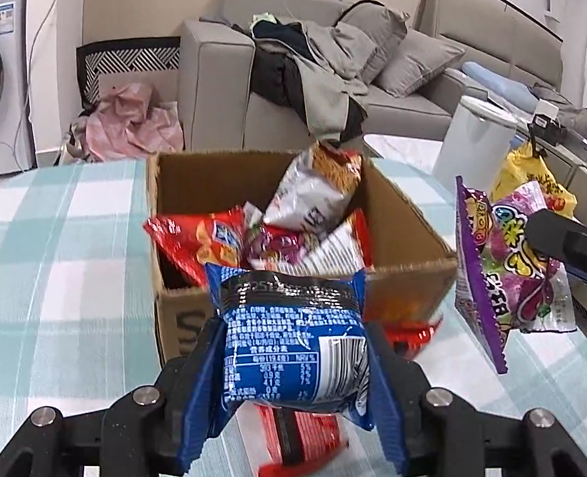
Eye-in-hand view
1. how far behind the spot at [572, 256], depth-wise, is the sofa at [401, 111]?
170.2 cm
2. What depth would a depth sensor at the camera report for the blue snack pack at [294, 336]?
10.9 cm
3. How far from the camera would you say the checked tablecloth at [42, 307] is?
32.0 cm
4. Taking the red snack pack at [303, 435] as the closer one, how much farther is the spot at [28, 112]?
119.4 cm
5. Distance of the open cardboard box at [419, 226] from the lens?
34.6 cm
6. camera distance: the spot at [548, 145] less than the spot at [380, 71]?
yes
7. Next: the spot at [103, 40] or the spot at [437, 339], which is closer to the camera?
the spot at [437, 339]
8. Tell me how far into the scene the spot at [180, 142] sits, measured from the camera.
185.5 cm
